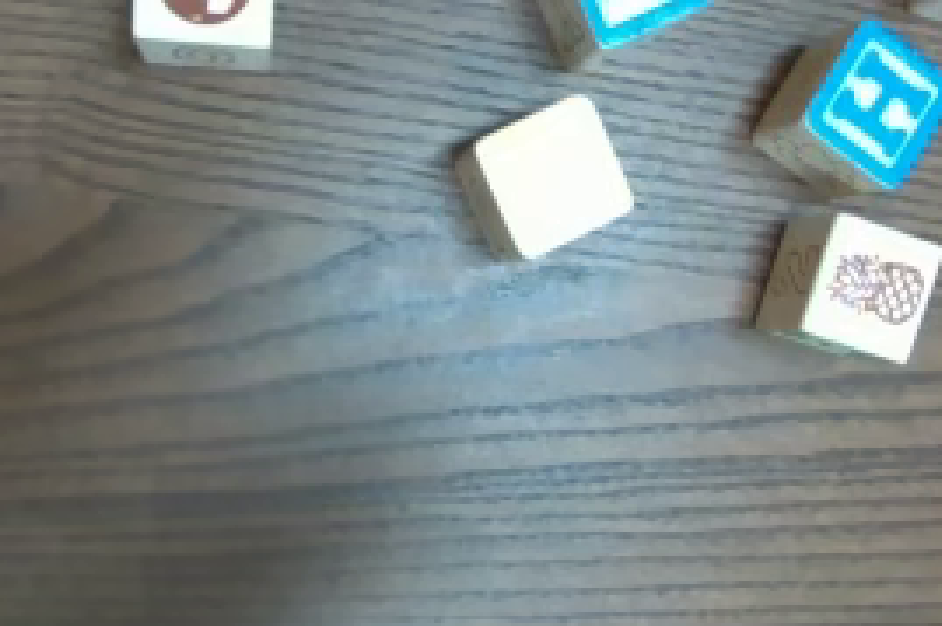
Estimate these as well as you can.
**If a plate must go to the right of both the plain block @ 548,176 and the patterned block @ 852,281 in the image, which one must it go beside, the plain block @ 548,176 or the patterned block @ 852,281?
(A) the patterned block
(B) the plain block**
A

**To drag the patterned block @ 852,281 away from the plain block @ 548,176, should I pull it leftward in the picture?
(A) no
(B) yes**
A

